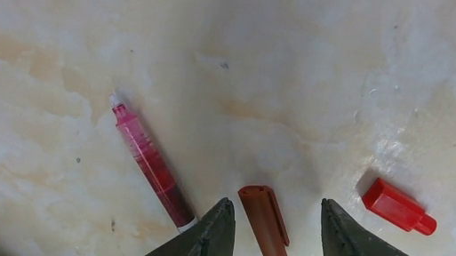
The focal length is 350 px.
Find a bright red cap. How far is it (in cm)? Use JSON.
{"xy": [398, 206], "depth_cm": 14.9}
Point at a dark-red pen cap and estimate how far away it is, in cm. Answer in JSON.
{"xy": [264, 227], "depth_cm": 15.3}
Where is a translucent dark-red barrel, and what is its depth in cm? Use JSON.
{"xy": [152, 164], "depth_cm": 14.4}
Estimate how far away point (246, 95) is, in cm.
14.1
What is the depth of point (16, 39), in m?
0.132
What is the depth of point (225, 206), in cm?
13.4
